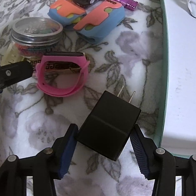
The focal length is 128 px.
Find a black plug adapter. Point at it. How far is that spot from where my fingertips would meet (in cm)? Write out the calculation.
Where the fingertips would meet: pixel (103, 128), depth ≈ 12.9 cm
Black plug adapter: pixel (108, 125), depth ≈ 10.3 cm
Forward = object depth − fingertip depth = 10.3 − 12.9 = -2.6 cm
Right of the fingertips ≈ 0.4 cm
Down from the fingertips ≈ -1.0 cm
Distance = √(forward² + right² + down²) = √((-2.6)² + 0.4² + (-1.0)²) = 2.8 cm
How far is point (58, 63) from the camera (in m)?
0.143
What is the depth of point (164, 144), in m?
0.116
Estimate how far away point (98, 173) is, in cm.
12.3
